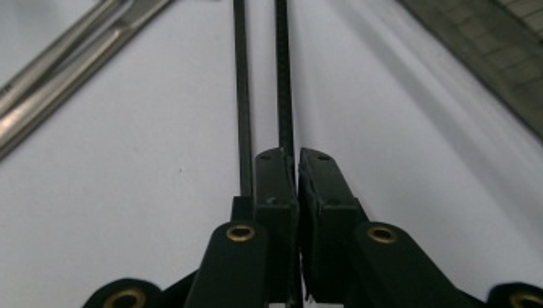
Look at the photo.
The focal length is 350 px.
* **depth of point (297, 145):** 14.2 centimeters
* **point (326, 133) distance to camera:** 14.4 centimeters
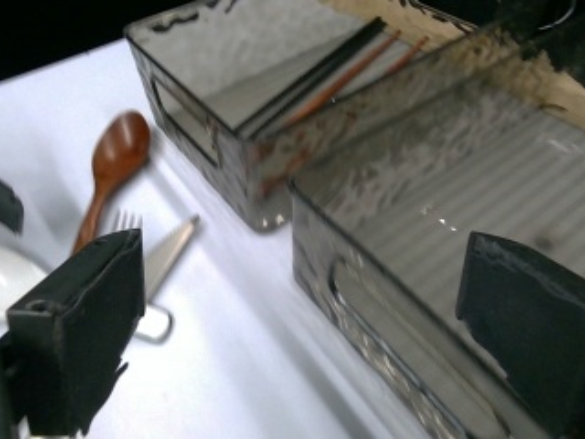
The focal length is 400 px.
* **depth of point (88, 96):** 34.2 centimeters
* **point (320, 304) distance to camera:** 21.0 centimeters
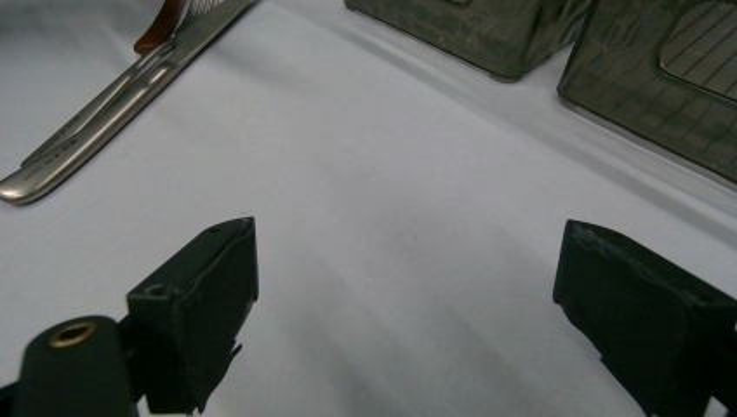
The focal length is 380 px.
* **depth of point (141, 207):** 16.6 centimeters
* **point (59, 28) distance to camera:** 27.9 centimeters
